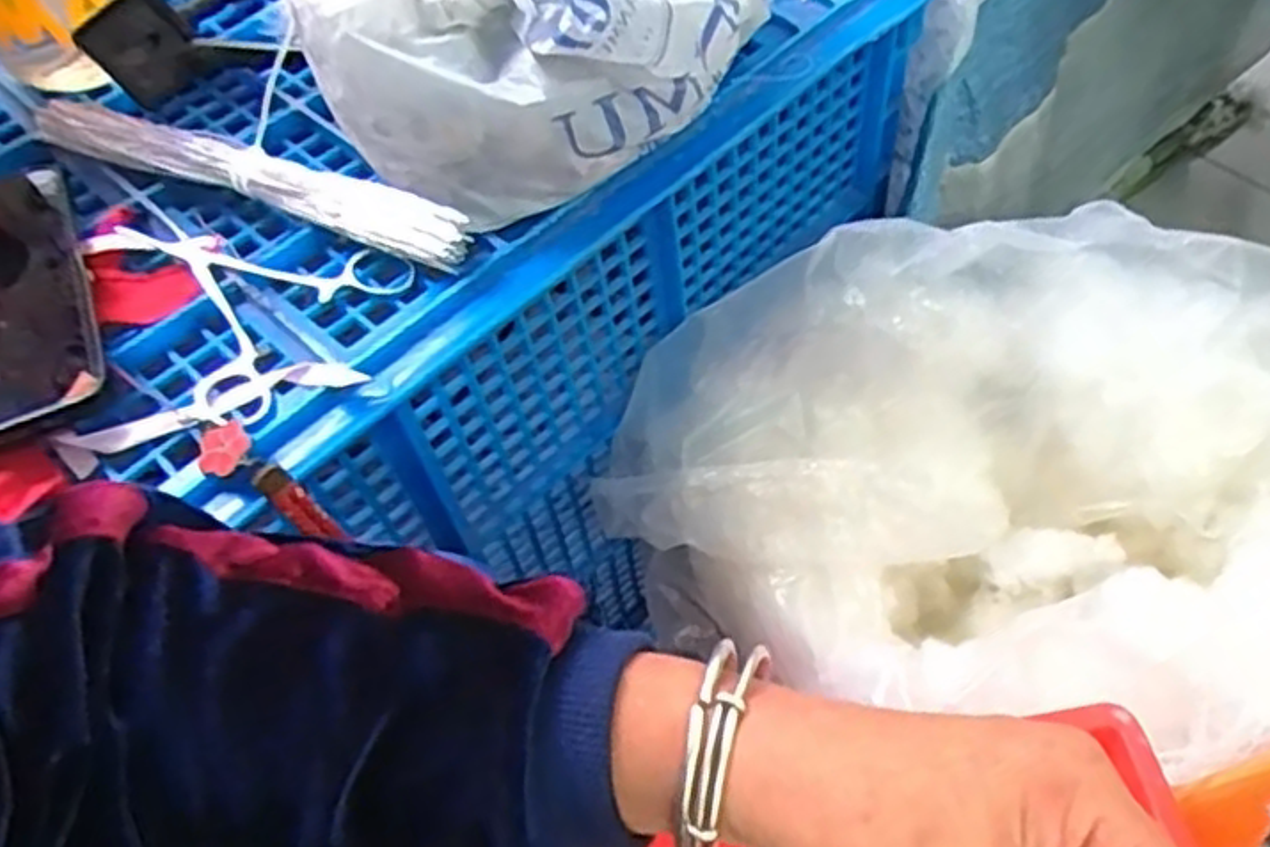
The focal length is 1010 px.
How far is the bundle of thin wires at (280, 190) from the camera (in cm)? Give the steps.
Endpoints: (38, 106), (468, 244)
Physical size ≈ 22.3 cm
Apparent size = √((468 - 38)² + (244 - 106)²) = 452 px
Distance from the camera = focal length × physical size / apparent size = 1010 × 22.3 / 452 = 49.8 cm
